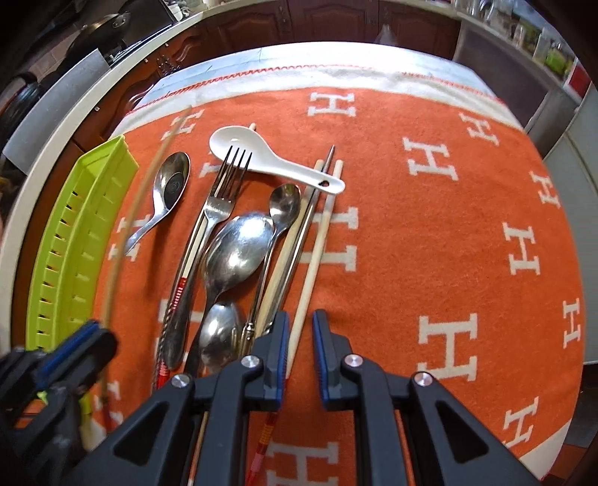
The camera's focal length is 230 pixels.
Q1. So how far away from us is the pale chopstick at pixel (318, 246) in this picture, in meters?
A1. 0.141 m

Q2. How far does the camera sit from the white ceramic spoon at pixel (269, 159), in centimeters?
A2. 15.6 cm

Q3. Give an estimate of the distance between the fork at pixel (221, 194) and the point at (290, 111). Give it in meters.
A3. 0.113 m

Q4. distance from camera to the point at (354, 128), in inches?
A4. 6.8 in

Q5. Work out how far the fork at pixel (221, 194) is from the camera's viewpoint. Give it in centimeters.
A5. 15.7 cm

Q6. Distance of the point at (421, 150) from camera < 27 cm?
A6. yes

